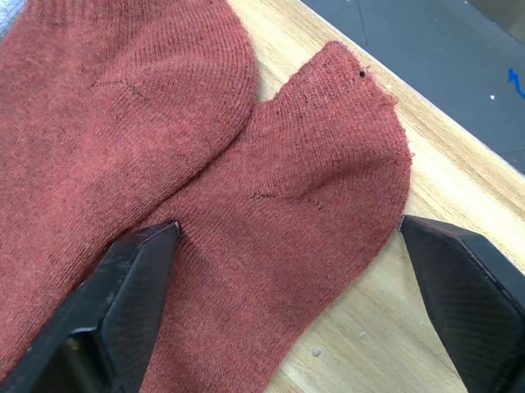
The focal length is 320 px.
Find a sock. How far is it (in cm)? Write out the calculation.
Location: (290, 214)
Edges: (199, 176), (330, 304)
Size in the image = sqrt((330 - 199)^2 + (304 - 176)^2) = 183 px
True size: about 5.7 cm
Distance from the camera = focal length * true size / size in the image = 320 * 5.7 / 183 = 10.0 cm
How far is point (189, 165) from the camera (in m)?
0.096
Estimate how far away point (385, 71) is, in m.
0.108
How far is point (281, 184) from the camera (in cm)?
9.9
